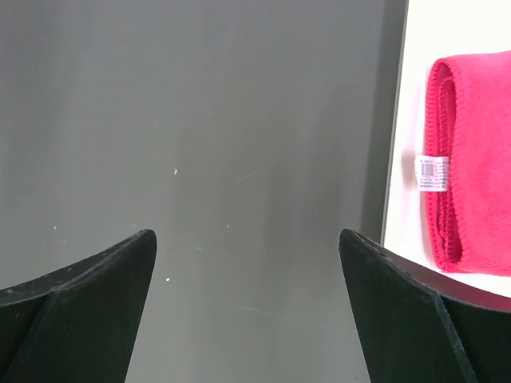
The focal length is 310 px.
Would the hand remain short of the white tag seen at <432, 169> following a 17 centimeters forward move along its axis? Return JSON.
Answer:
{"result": false}
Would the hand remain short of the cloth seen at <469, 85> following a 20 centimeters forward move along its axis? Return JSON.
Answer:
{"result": false}
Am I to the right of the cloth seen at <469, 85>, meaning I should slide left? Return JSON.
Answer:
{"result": false}
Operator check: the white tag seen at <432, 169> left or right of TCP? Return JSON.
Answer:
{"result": "right"}
